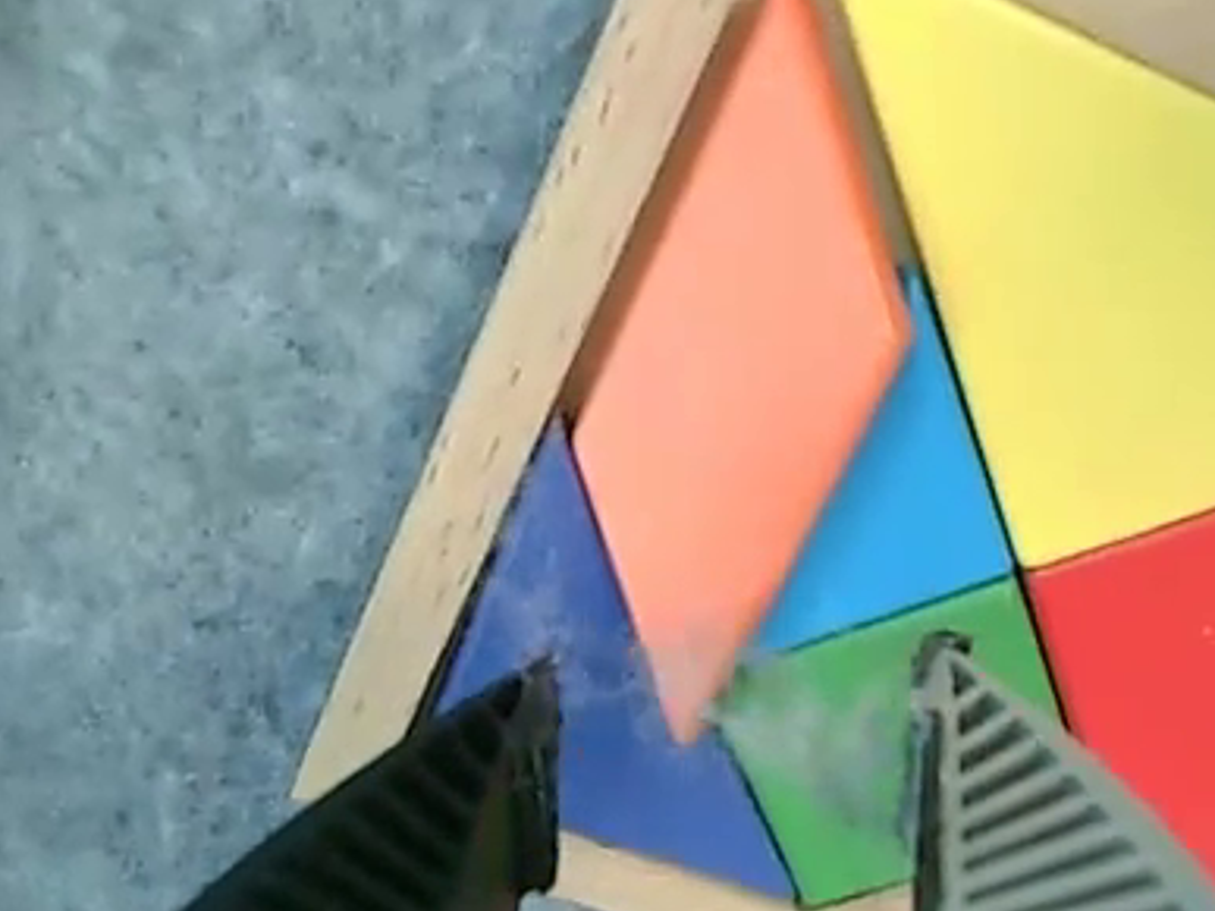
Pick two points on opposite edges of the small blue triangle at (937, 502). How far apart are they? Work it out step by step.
True size ≈ 1.8 cm
Edge pixels: (848, 467), (1002, 528)
Apparent size = √((1002 - 848)² + (528 - 467)²) = 166 px
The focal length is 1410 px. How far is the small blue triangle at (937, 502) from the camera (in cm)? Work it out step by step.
Depth = focal length × true size / apparent size = 1410 × 1.8 / 166 = 15.3 cm
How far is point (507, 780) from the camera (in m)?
0.117
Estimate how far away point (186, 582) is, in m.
0.163
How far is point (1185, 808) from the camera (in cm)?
16.2
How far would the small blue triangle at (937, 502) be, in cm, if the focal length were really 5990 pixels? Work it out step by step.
Depth = focal length × true size / apparent size = 5990 × 1.8 / 166 = 65.0 cm
